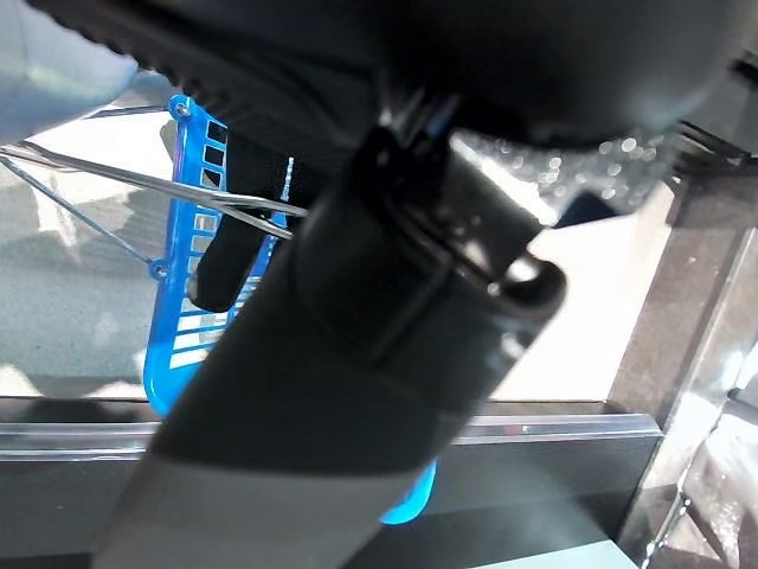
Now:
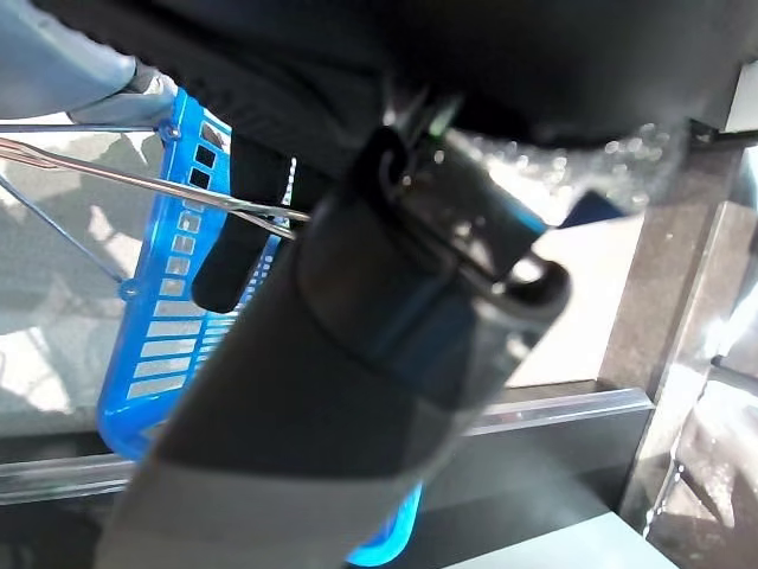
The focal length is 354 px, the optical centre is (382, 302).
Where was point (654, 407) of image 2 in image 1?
[662, 435]
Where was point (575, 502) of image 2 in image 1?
[571, 525]
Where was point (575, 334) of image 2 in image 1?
[586, 353]
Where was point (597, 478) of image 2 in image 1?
[597, 503]
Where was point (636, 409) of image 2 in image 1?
[643, 435]
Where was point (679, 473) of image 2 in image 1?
[685, 507]
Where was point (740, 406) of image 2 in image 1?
[755, 443]
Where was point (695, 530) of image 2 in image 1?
[697, 567]
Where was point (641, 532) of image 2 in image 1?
[639, 564]
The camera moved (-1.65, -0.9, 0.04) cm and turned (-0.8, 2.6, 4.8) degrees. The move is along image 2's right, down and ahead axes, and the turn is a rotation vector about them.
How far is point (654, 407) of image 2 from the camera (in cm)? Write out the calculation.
Same point in image 1: (662, 435)
Lens distortion: small
Without the rotation = (662, 435) rotated by (0.8, -2.6, -4.8) degrees = (645, 403)
Shift in x = 645 - 654 = -9 px, too small to triangulate
Depth ≈ 79.5 cm
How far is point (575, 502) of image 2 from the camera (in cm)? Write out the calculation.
Same point in image 1: (571, 525)
Lens distortion: small
Without the rotation = (571, 525) rotated by (0.8, -2.6, -4.8) degrees = (566, 498)
Shift in x = 566 - 575 = -9 px, too small to triangulate
Depth ≈ 78.7 cm
